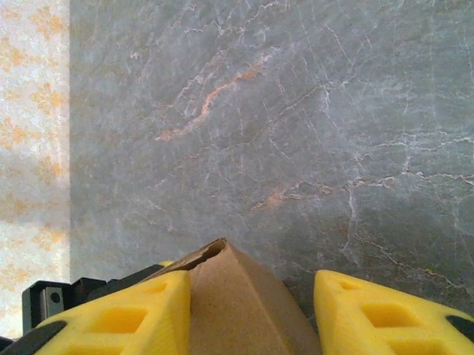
### lateral/vertical alignment correction for the cardboard at (246, 316)
left: 0.2 centimetres, then down: 0.1 centimetres

### How much distance separates the camera from the cardboard at (246, 316)?
8.5 centimetres

